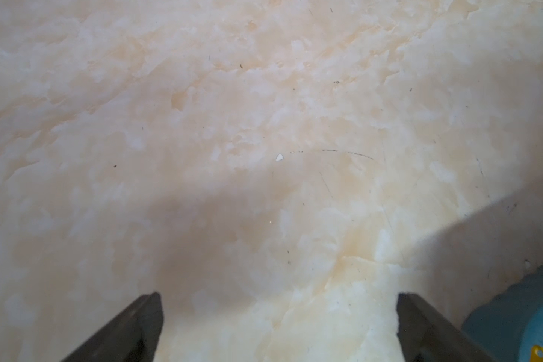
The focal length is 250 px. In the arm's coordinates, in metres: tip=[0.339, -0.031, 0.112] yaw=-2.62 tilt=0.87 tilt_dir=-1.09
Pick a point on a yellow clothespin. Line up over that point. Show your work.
Yellow clothespin: pixel (539, 360)
Going straight down, the gripper lands at: (269, 292)
Gap right in the image ≈ 0.178 m
Gap up in the image ≈ -0.038 m
Image right, in the arm's axes = (cos(yaw), sin(yaw)) = (cos(-2.62), sin(-2.62)) = (-0.867, -0.498)
Image up, in the arm's axes = (-sin(yaw), cos(yaw)) = (0.498, -0.867)
Move = gap right × image right + gap up × image up = 0.178 × (-0.867, -0.498) + (-0.038) × (0.498, -0.867) = (-0.173, -0.056) m
Target = tip + move = (0.339, -0.031) + (-0.173, -0.056) = (0.166, -0.087) m
Distance to move = √((-0.173)² + (-0.056)²) = 0.182 m
Lined up already (within 0.02 m)? 0.182 ≥ 0.02, so no
